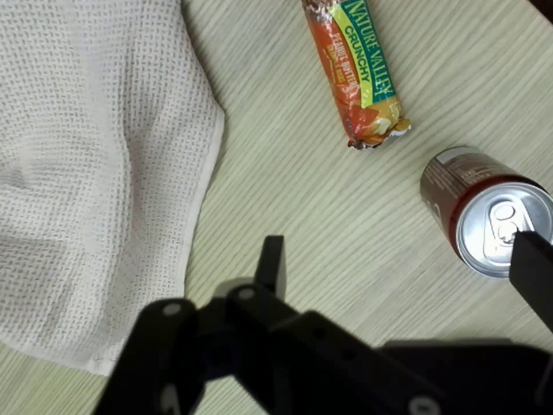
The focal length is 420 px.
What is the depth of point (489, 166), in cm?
24.1
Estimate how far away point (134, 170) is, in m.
0.297
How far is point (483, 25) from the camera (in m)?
0.287
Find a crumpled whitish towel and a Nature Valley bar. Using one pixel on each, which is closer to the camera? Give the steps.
Crumpled whitish towel: at (79, 173), depth: about 30.2 cm
Nature Valley bar: at (359, 70), depth: about 27.3 cm
Compare the depths: 27.3 < 30.2
Closer: Nature Valley bar
